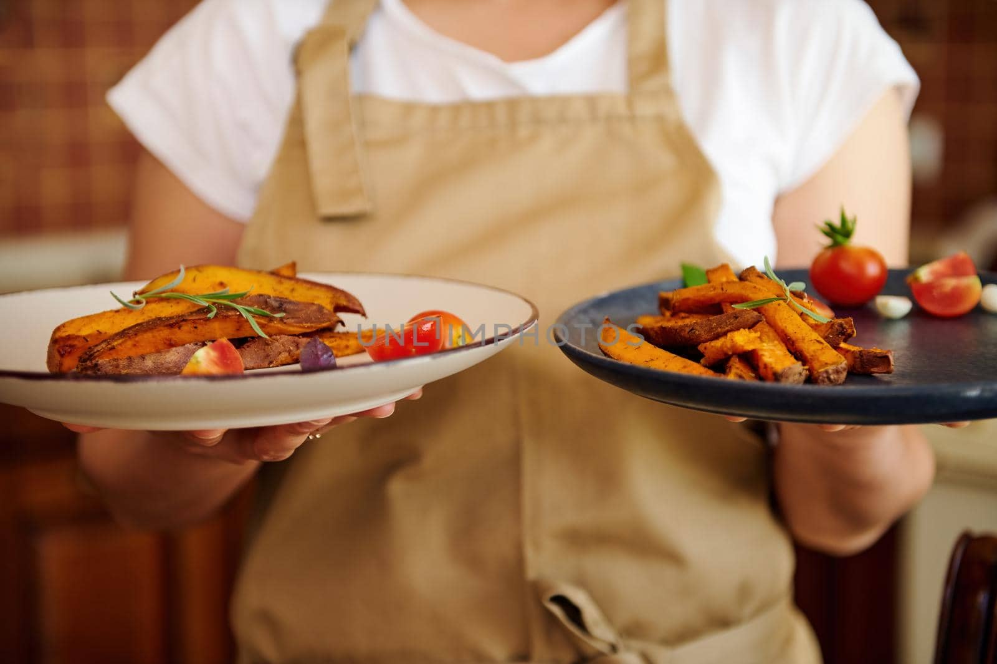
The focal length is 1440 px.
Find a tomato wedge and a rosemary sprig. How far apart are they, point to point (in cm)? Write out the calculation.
Tomato wedge: at (407, 340), depth ≈ 60.7 cm
Rosemary sprig: at (202, 301), depth ≈ 59.5 cm
Difference in the image plane ≈ 8.5 cm
Depth difference = 60.7 - 59.5 = 1.2 cm
Straight-line distance = √(difference in the image plane² + depth difference²) = √(8.5² + 1.2²) = 8.6 cm
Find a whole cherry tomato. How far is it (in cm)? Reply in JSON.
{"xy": [847, 267], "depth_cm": 68.2}
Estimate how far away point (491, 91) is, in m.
0.783
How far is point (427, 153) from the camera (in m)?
0.767
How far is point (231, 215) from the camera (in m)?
0.795
